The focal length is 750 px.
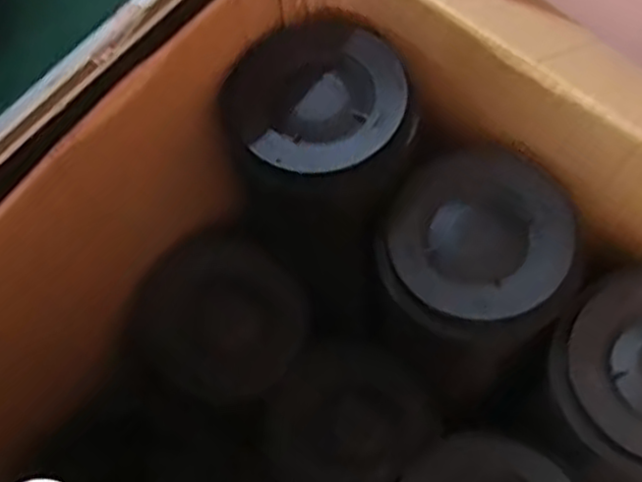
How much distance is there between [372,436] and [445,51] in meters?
0.254

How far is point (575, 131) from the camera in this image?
0.424 metres

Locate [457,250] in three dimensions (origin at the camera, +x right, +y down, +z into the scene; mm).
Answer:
(81, 6, 448)

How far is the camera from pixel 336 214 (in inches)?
22.10

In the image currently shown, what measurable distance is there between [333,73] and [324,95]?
1.7 cm

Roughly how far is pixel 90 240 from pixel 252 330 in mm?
155

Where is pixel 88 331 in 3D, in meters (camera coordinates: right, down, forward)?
(-0.154, 0.060, 0.498)

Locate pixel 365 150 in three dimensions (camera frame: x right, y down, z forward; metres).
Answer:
(0.026, -0.052, 0.441)

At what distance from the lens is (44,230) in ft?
1.368

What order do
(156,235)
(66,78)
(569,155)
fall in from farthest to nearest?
(156,235) → (569,155) → (66,78)

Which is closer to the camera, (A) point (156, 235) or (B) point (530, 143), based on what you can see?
(B) point (530, 143)

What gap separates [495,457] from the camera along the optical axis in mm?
474

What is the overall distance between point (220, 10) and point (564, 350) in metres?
0.278

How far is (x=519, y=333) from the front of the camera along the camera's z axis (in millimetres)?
514

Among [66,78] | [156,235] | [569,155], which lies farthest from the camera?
[156,235]

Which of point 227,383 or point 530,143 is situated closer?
point 530,143

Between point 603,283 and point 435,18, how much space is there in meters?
0.182

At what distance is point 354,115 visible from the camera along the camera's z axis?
0.457m

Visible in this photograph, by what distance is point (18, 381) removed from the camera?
0.463m

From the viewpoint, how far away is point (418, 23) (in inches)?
17.69

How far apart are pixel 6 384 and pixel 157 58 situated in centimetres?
21.8

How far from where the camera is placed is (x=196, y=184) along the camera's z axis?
1.641 ft

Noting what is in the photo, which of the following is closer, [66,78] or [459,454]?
[66,78]
